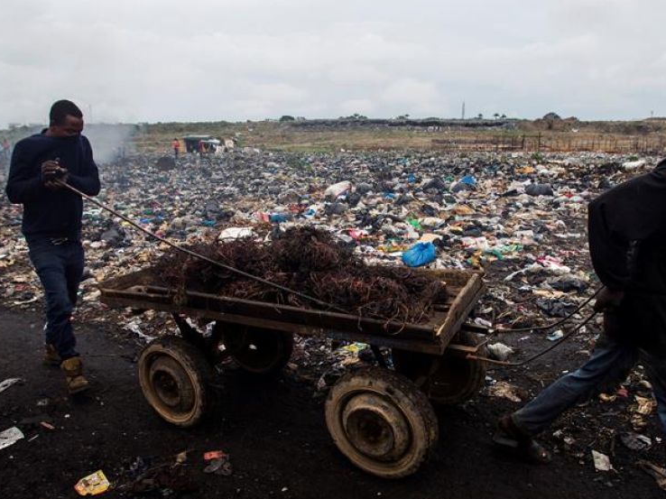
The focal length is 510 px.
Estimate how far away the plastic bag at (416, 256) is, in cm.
599.2
